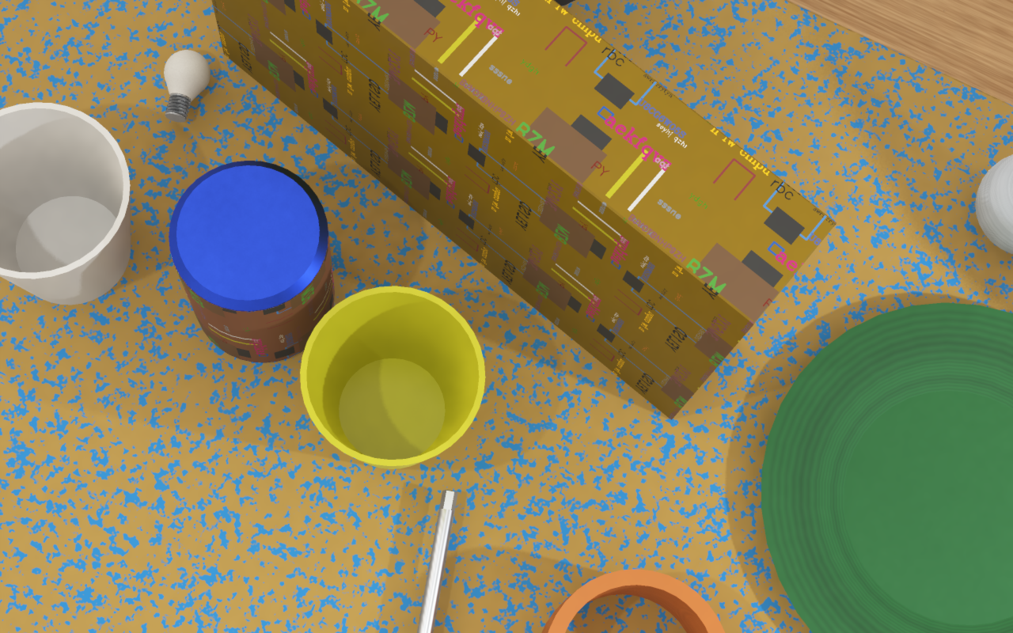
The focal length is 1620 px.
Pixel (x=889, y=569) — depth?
33.0 in

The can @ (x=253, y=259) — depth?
29.4 in

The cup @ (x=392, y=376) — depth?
33.3 in

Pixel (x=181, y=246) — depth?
29.4 in

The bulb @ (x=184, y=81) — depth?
34.0 in

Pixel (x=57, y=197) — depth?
33.8 in

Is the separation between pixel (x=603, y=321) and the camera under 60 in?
yes

